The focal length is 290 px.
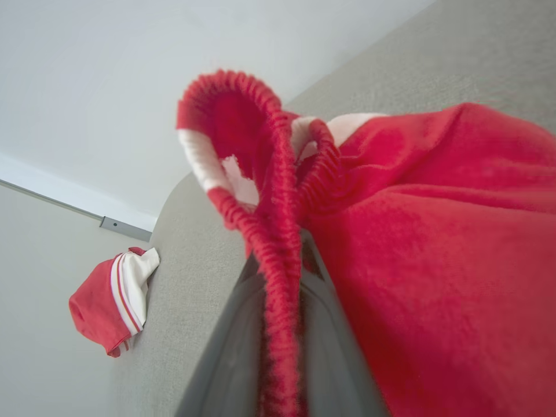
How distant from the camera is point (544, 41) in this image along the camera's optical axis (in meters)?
0.152

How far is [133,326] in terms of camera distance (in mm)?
435

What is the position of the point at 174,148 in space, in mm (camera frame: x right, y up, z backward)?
(-259, 151, -740)

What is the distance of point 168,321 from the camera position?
414mm

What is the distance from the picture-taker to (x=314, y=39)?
0.454m

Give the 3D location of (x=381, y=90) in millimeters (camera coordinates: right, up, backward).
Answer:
(93, 106, -254)

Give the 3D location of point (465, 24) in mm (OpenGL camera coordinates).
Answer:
(143, 141, -212)

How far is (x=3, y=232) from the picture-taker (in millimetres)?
924

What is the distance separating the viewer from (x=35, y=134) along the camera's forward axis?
0.790m

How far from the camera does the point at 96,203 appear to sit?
107.0 centimetres

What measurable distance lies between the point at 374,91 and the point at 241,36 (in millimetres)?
307

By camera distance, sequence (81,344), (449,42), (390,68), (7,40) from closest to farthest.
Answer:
1. (449,42)
2. (390,68)
3. (7,40)
4. (81,344)

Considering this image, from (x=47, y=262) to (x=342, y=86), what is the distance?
111.2 cm

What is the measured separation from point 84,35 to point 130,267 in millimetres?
415

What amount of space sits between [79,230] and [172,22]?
0.893 meters

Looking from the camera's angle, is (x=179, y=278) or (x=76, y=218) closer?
(x=179, y=278)

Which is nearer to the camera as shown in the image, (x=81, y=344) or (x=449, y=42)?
(x=449, y=42)

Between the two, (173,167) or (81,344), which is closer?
(173,167)

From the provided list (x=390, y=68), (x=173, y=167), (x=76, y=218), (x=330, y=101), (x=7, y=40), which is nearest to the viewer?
(x=390, y=68)

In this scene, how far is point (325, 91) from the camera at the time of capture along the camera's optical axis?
0.349 m

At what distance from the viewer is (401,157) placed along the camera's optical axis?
128 mm

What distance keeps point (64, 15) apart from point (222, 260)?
505 millimetres

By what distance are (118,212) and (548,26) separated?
123.1 cm
